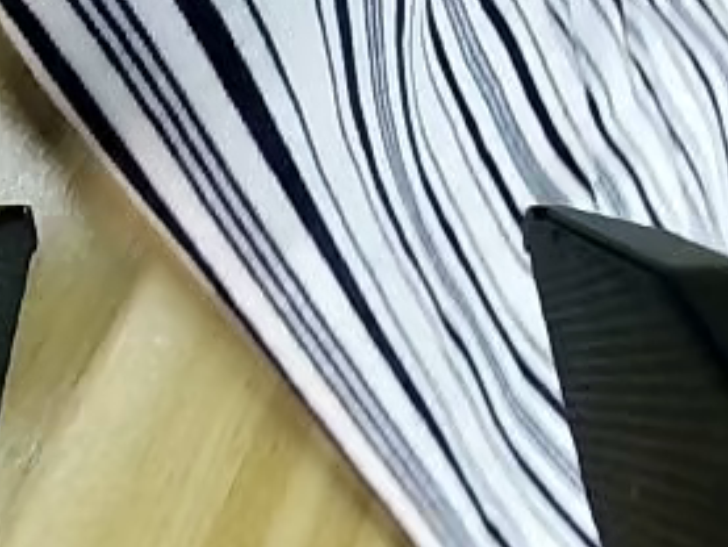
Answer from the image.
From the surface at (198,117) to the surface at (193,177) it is 9 mm.
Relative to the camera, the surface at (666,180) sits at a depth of 240 mm.
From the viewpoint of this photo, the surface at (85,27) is 96 mm away.
